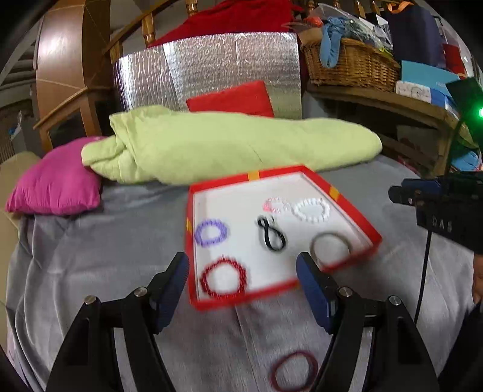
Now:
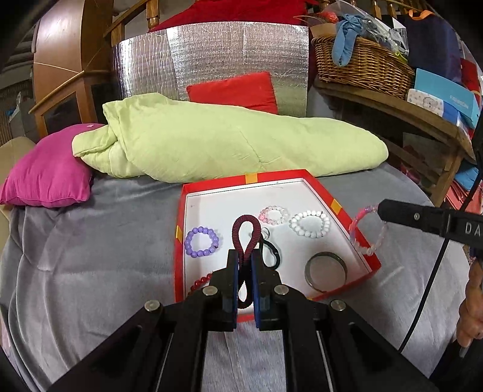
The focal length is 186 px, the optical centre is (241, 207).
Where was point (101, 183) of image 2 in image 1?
[111, 190]
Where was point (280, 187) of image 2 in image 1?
[281, 181]
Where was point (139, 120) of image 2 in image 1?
[145, 130]
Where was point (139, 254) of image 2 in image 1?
[151, 249]
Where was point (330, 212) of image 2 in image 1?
[329, 199]
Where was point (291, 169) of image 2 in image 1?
[290, 165]
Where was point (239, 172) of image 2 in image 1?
[242, 171]
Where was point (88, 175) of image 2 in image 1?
[97, 183]
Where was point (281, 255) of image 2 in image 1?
[286, 239]
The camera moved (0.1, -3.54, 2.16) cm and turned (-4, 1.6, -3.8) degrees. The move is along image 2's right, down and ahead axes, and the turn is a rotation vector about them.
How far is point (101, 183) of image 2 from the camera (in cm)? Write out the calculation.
Match in image 1: (111, 190)
Lens distortion: too large to triangulate
Depth by eye ≈ 39.7 cm
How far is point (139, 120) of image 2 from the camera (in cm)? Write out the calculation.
Match in image 1: (145, 130)
Lens distortion: too large to triangulate
Depth by eye ≈ 34.2 cm
